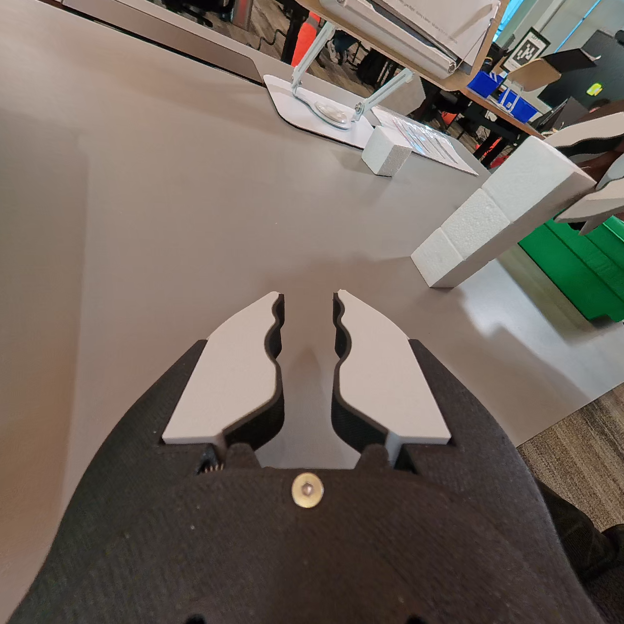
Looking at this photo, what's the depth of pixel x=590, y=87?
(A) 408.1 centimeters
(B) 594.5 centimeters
A
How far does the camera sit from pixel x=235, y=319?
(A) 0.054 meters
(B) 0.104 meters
B
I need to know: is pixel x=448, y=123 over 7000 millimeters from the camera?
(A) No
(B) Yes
A
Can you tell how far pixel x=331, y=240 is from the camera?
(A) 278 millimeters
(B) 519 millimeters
A
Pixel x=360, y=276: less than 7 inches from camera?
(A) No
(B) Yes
A
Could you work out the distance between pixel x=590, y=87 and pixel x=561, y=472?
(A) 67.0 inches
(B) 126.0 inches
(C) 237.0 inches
C
